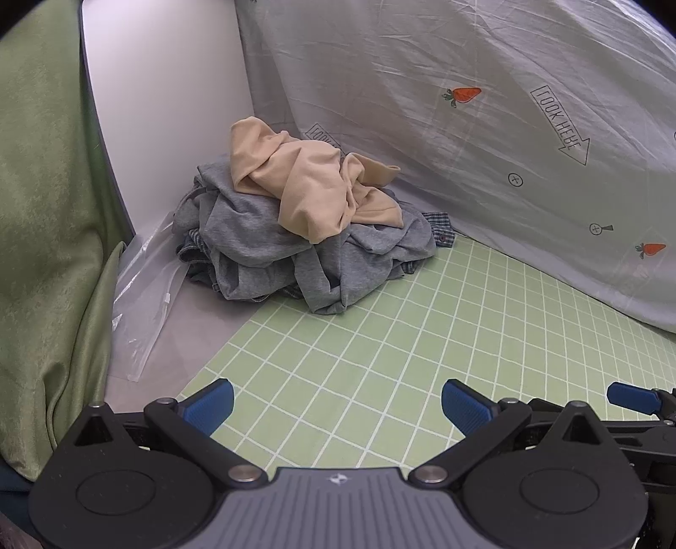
Operator: At what distance from the camera does pixel (159,322) appear? (in centimeters) Reply in plain English.
Robot: As far as I can tell, pixel (159,322) is 39.9cm from the camera.
Operator: At what distance from the camera does pixel (280,357) appear? (in centimeters) Reply in plain English.
Robot: As far as I can tell, pixel (280,357) is 37.4cm from the camera.
Operator: At what distance from the camera does pixel (407,214) appear? (in centimeters) Reply in plain English.
Robot: As far as I can tell, pixel (407,214) is 51.2cm from the camera.
